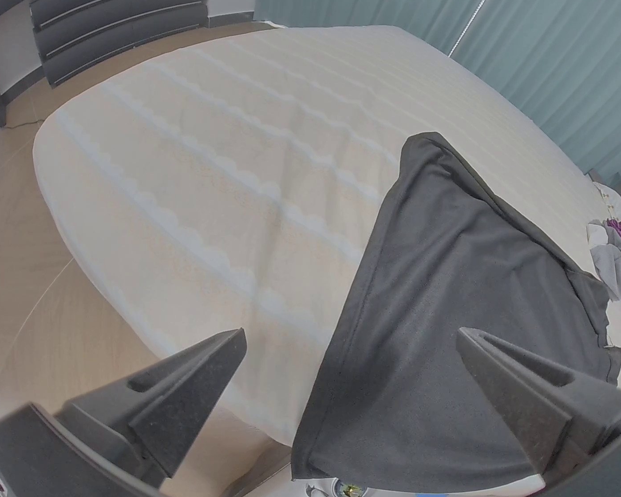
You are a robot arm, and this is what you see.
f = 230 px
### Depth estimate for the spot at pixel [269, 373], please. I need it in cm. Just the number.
15.8

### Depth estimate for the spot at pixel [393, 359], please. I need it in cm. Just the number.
16.8

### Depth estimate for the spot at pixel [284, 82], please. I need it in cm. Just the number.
30.7

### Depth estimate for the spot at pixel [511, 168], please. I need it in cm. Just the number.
37.2

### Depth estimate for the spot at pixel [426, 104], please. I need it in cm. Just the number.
39.0

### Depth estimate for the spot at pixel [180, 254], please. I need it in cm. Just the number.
17.6

